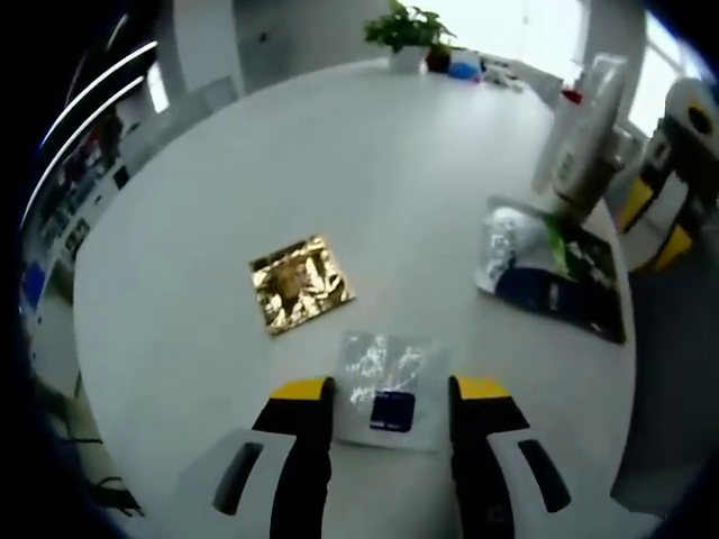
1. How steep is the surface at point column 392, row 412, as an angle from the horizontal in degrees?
4
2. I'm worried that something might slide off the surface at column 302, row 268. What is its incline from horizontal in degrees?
0
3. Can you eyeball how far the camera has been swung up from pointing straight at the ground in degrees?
35
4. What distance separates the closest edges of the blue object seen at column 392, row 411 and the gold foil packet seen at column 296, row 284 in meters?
0.059
